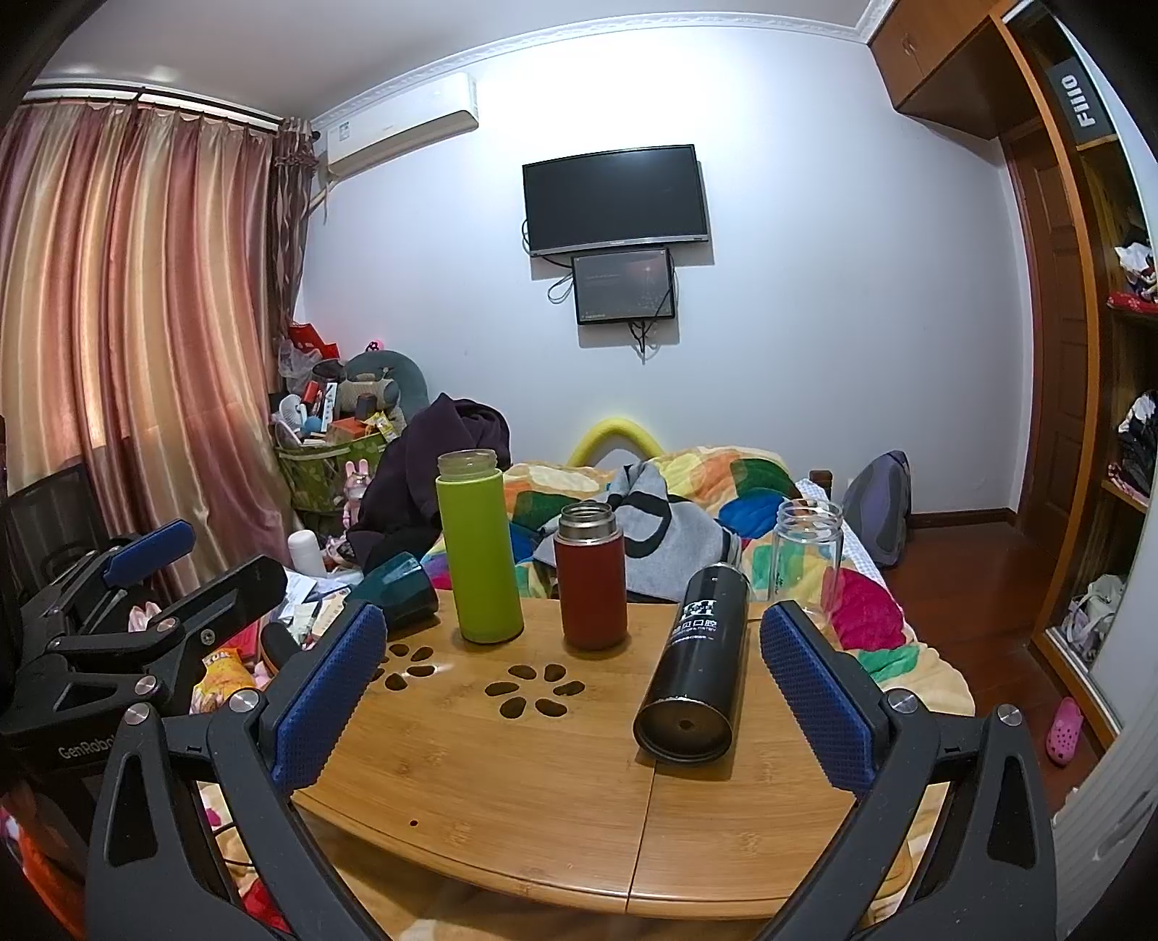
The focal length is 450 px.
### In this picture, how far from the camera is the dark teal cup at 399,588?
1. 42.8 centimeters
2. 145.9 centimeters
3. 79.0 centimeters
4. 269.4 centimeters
1. 42.8 centimeters

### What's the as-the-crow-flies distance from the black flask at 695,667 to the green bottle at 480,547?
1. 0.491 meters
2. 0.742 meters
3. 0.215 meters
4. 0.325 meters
3. 0.215 meters

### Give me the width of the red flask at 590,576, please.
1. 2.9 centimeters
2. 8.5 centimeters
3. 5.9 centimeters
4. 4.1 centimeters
3. 5.9 centimeters

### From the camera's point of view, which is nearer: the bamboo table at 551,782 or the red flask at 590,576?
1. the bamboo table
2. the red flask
1. the bamboo table

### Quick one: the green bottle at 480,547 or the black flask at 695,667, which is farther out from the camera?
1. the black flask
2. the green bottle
2. the green bottle

